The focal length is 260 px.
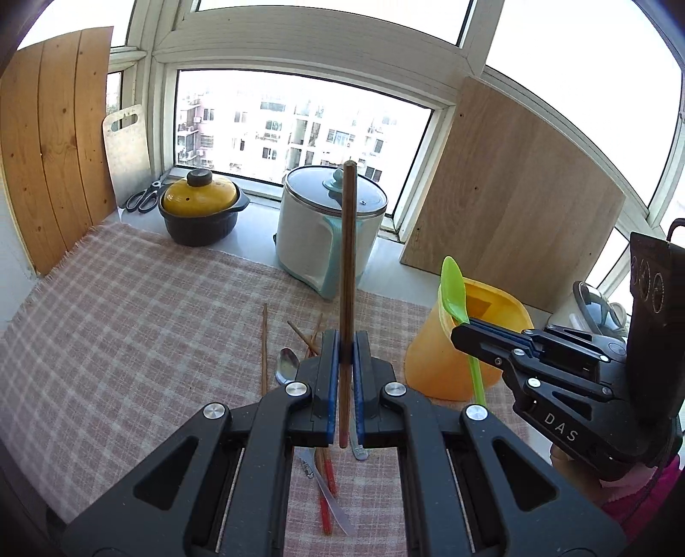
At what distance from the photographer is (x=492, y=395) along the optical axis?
349 millimetres

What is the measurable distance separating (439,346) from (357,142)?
471mm

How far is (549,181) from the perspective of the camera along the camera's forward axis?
41.1cm

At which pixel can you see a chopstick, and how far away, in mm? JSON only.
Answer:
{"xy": [347, 257], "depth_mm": 100}

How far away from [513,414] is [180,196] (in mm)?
677

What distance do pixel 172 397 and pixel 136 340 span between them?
0.103 meters

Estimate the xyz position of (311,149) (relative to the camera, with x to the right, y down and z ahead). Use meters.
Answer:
(-0.074, -0.283, 0.571)

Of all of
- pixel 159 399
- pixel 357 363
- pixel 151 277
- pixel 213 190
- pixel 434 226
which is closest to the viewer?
pixel 357 363

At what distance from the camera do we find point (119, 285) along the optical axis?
321 millimetres

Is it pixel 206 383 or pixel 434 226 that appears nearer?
pixel 206 383

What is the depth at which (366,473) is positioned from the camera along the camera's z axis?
23.7cm

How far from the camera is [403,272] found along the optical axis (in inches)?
21.03

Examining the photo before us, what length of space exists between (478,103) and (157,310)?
64.1 centimetres

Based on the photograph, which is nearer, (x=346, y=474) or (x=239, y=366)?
(x=346, y=474)

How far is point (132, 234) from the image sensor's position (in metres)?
0.409

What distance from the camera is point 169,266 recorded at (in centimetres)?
38.2

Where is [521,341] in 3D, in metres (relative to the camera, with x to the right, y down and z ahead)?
(0.112, 0.045, 0.134)

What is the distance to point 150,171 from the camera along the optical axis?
531 millimetres
